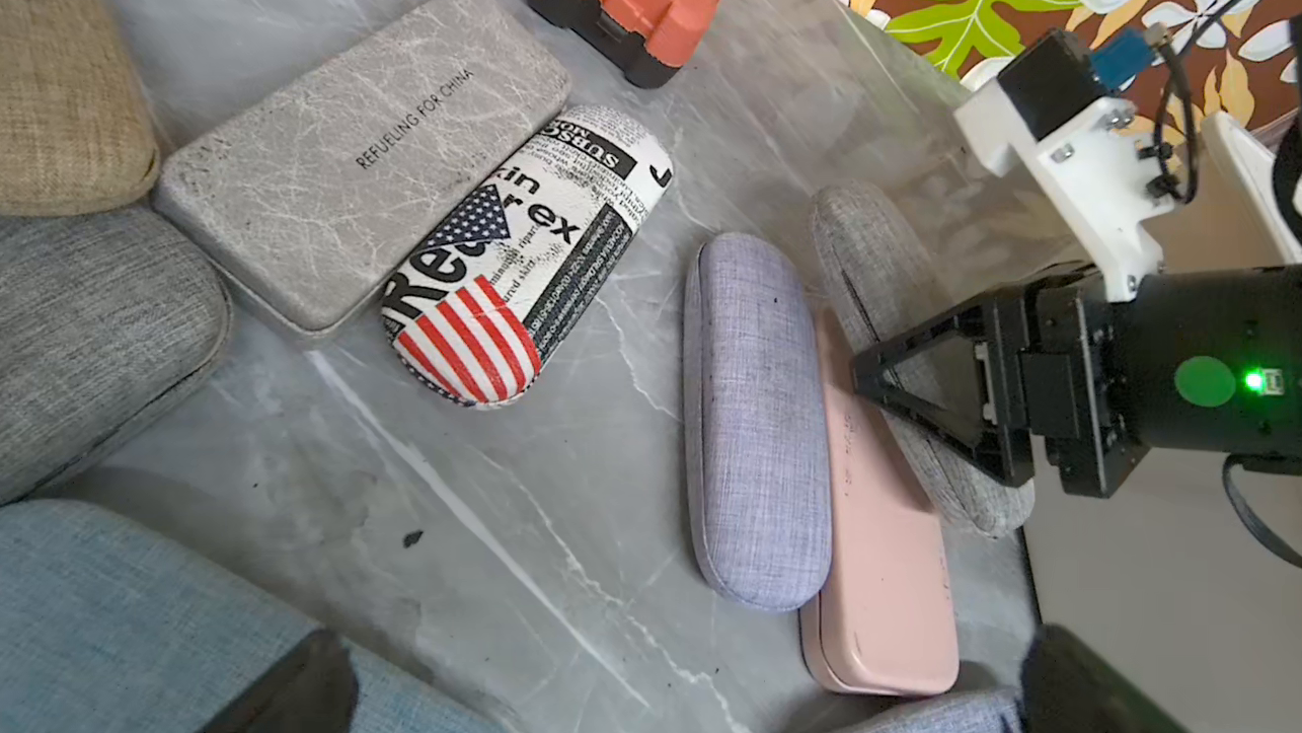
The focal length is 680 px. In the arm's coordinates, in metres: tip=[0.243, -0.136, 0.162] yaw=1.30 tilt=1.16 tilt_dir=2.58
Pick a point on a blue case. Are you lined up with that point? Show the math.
Blue case: pixel (31, 674)
Where the gripper would land if it went straight down: (432, 724)
Gap right in the picture ≈ -0.083 m
Gap up in the picture ≈ 0.005 m
Picture right, in the arm's axes = (cos(yaw), sin(yaw)) = (cos(1.30), sin(1.30)) = (0.267, 0.964)
Picture up, in the arm's axes = (-sin(yaw), cos(yaw)) = (-0.964, 0.267)
Move = gap right × picture right + gap up × picture up = -0.083 × (0.267, 0.964) + 0.005 × (-0.964, 0.267) = (-0.027, -0.079) m
Goal = tip + move = (0.243, -0.136) + (-0.027, -0.079) = (0.216, -0.215) m
Length of the move = √((-0.027)² + (-0.079)²) = 0.083 m
Lined up (within 0.02 m)? 0.083 ≥ 0.02, so no
